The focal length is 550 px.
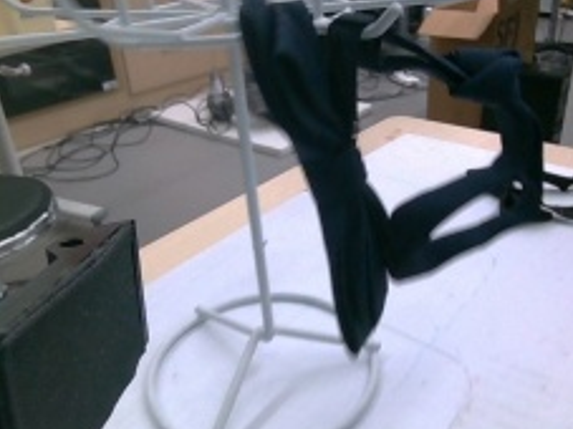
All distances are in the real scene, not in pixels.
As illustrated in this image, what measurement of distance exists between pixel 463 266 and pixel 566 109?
71.85 inches

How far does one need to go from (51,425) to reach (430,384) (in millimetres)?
275

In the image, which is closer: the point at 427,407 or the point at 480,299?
the point at 427,407

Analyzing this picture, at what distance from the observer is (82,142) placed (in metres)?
2.669

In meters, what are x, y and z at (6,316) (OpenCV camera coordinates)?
(-0.031, 0.011, 0.063)

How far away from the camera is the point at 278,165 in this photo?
2339 mm

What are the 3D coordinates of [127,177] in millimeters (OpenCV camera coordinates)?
(-637, -148, 2274)

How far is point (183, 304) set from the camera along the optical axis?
1.293 ft

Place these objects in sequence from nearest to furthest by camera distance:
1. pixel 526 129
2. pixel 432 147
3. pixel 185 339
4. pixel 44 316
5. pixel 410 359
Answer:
pixel 44 316 < pixel 526 129 < pixel 410 359 < pixel 185 339 < pixel 432 147

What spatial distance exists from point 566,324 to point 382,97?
2.756 metres

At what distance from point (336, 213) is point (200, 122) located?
2560 millimetres

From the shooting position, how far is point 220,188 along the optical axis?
213.9 cm

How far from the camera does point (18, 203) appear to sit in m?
1.076

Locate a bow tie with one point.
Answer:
(339, 170)

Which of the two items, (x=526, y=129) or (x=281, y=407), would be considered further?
(x=281, y=407)

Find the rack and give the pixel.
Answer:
[261,296]

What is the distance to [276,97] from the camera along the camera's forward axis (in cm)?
15.7

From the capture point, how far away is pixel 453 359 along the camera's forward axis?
324 mm

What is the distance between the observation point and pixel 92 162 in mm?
2437
